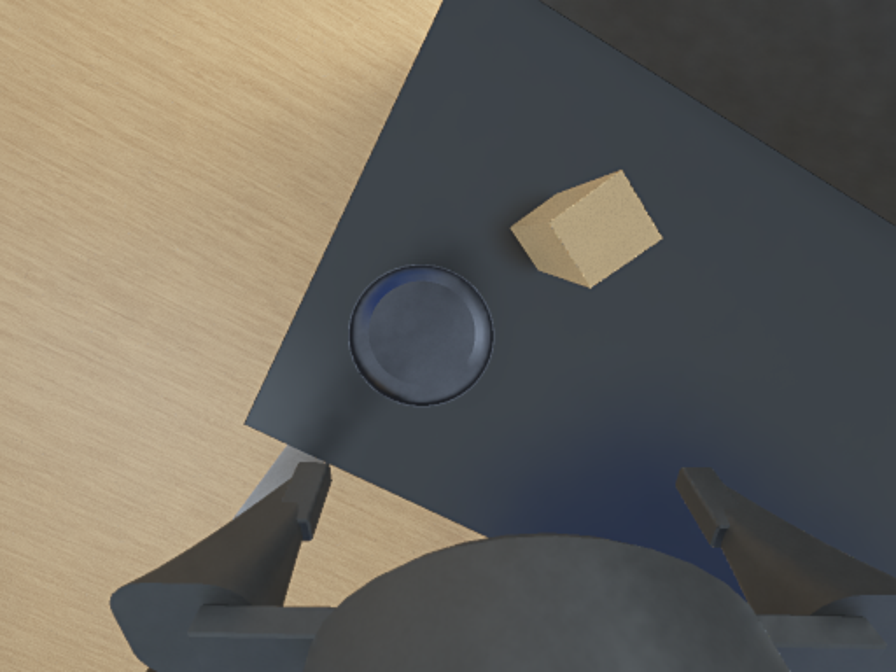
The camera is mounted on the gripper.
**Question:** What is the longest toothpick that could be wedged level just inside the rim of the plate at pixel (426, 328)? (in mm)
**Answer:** Roughly 190 millimetres.

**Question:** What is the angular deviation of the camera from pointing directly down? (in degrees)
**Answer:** Roughly 12 degrees.

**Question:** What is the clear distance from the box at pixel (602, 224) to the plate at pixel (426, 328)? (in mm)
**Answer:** Roughly 81 millimetres.

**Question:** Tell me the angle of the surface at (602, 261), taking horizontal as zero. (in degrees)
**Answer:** Roughly 0 degrees.

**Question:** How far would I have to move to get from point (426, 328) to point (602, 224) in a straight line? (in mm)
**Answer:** Roughly 294 millimetres.

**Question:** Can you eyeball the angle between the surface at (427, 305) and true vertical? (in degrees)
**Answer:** Roughly 90 degrees.

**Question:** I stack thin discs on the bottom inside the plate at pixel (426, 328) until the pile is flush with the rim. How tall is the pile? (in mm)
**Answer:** Roughly 22 millimetres.

